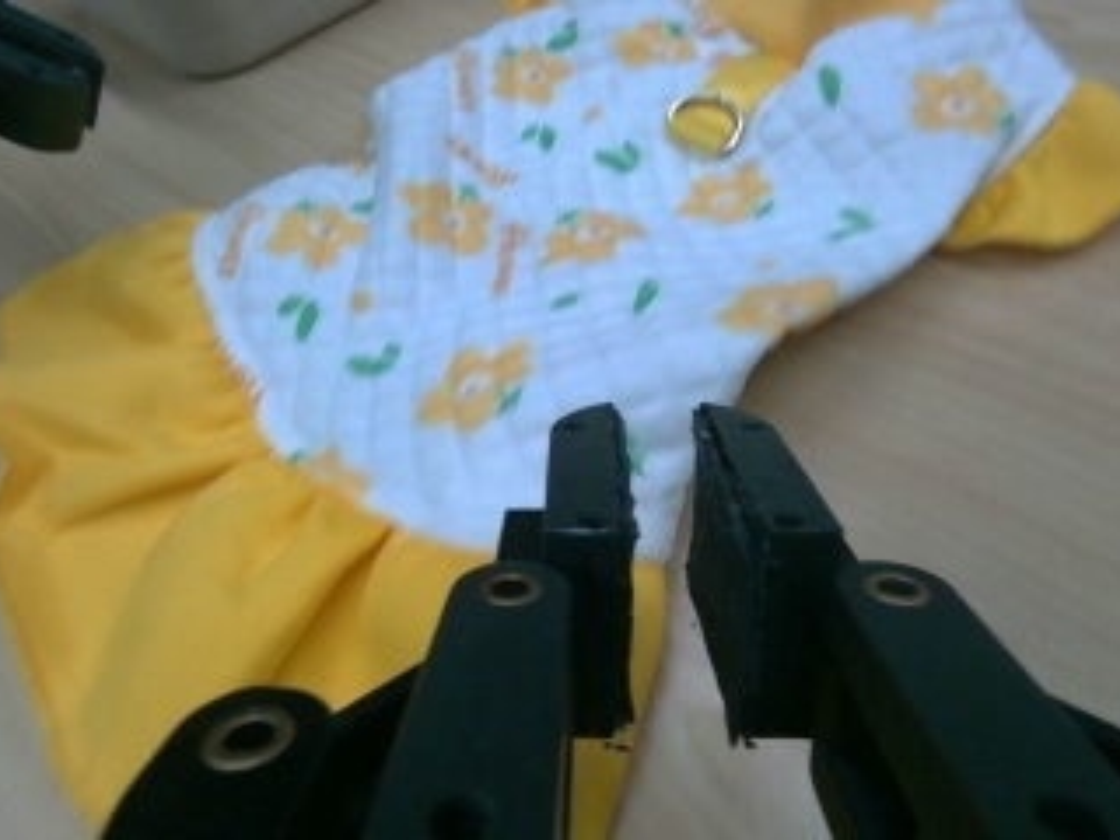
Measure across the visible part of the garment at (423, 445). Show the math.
True size ~ 30.1 cm
Edge pixels: (30, 665), (1075, 81)
Apparent size = sqrt((1075 - 30)**2 + (665 - 81)**2) = 1197 px
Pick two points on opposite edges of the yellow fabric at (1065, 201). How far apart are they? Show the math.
True size ~ 2.8 cm
Edge pixels: (1020, 159), (1096, 230)
Apparent size = sqrt((1096 - 1020)**2 + (230 - 159)**2) = 104 px
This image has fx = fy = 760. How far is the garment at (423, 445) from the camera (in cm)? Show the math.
Depth = focal length * true size / apparent size = 760 * 30.1 / 1197 = 19.1 cm
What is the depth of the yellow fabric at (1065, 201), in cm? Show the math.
Depth = focal length * true size / apparent size = 760 * 2.8 / 104 = 20.5 cm
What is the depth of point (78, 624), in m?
0.17
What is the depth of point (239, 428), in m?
0.19
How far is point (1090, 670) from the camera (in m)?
0.14
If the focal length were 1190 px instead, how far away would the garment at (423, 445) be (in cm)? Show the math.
Depth = focal length * true size / apparent size = 1190 * 30.1 / 1197 = 29.9 cm
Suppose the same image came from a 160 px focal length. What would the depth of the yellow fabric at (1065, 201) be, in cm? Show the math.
Depth = focal length * true size / apparent size = 160 * 2.8 / 104 = 4.3 cm
